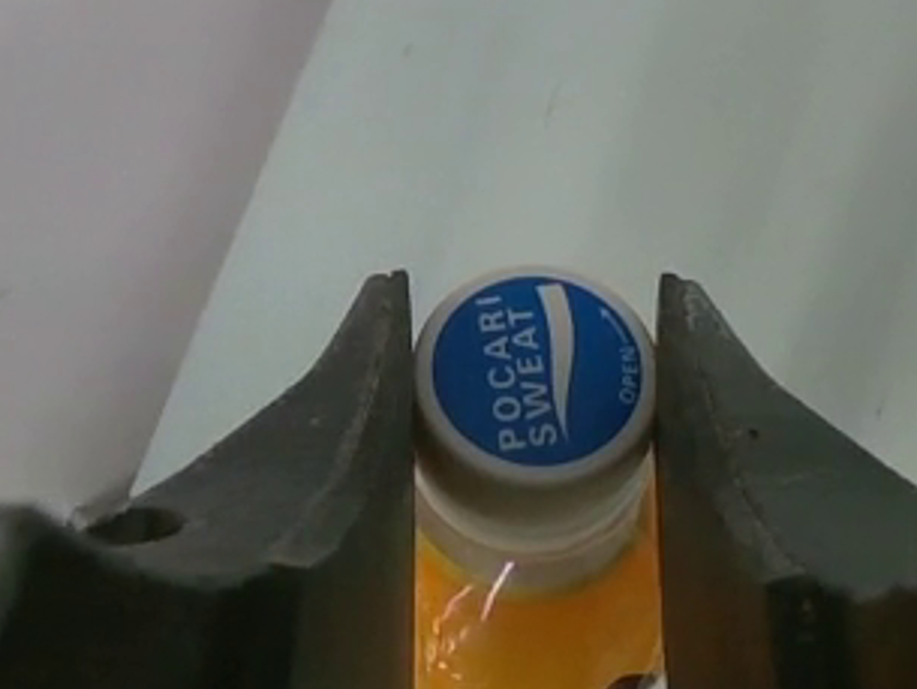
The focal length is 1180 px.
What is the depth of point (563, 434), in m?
0.125
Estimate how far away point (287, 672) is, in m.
0.063
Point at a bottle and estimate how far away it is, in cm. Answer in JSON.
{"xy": [533, 609], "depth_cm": 14.7}
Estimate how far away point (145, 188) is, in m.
0.782
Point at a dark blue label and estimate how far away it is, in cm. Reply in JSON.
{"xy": [533, 362], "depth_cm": 12.9}
